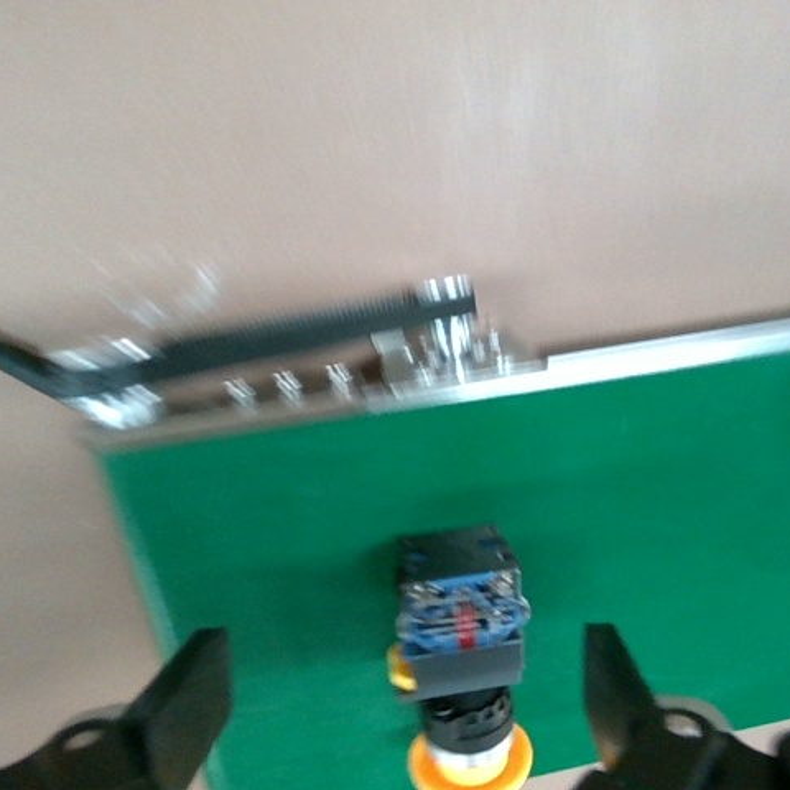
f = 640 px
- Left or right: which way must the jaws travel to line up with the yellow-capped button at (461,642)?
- right
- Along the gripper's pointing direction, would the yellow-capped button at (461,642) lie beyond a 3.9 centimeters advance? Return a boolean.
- false
